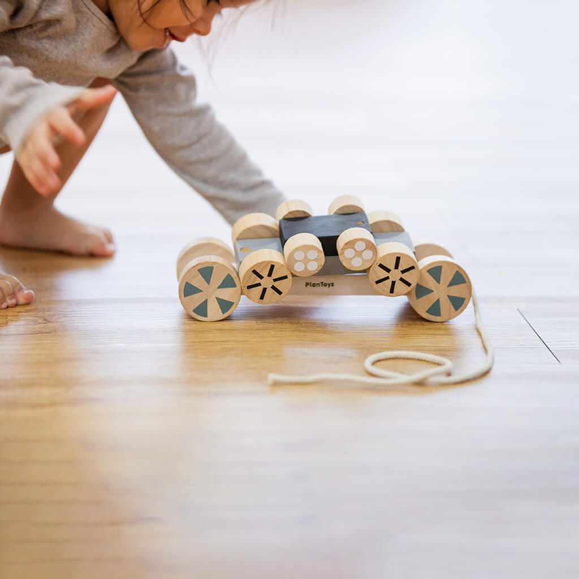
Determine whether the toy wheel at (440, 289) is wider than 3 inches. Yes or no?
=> no
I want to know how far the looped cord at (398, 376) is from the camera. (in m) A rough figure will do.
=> The depth is 0.74 metres.
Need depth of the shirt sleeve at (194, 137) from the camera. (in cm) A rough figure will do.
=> Looks like 96 centimetres.
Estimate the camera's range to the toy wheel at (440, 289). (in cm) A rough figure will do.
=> I'd estimate 82 centimetres.
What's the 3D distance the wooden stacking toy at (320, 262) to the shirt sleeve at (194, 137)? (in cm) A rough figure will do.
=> Roughly 23 centimetres.
